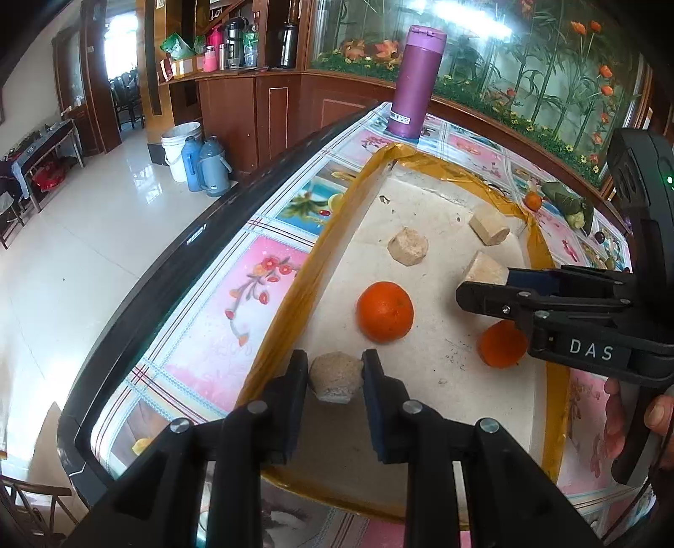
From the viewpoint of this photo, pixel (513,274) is 15.0 cm away.
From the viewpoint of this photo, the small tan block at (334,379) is 11.0 cm away.
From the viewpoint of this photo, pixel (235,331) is 15.2 cm away.
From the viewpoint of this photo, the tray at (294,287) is 12.0 cm away.
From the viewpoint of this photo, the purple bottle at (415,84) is 30.3 cm away.
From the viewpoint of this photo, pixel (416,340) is 16.0 cm away.
